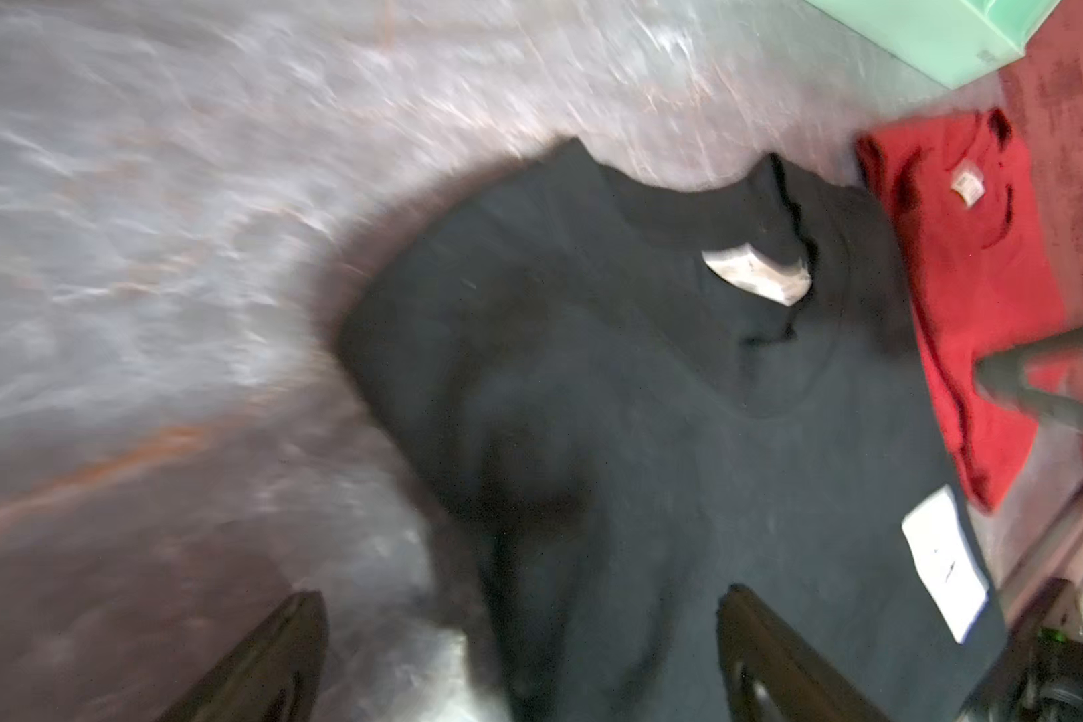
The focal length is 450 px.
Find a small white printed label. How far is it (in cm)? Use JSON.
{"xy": [949, 573], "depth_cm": 23.5}
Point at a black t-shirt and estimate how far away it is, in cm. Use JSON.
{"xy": [664, 439], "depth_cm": 14.5}
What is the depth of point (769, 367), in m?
0.182
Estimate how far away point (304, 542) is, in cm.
10.5
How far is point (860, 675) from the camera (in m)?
0.190
